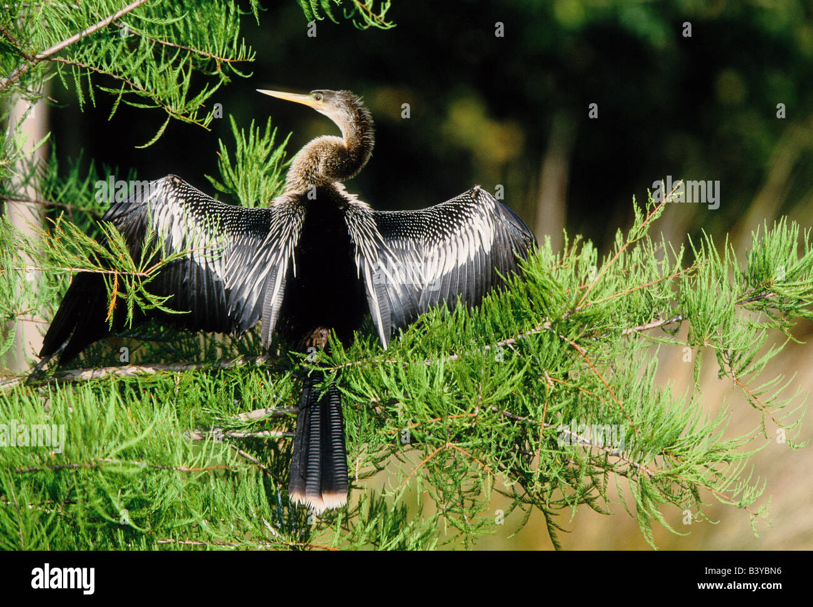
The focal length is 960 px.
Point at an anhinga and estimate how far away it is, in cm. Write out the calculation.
Location: (304, 269)
Opposite edges: (60, 306), (531, 236)
Size in the image = √((531 - 60)² + (306 - 236)²) = 476 px
True size ≈ 68.0 cm
Distance = focal length · true size / size in the image = 960 · 68.0 / 476 = 137.1 cm
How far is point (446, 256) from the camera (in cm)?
139.8
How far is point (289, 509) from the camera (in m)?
1.189
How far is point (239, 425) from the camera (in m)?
1.167
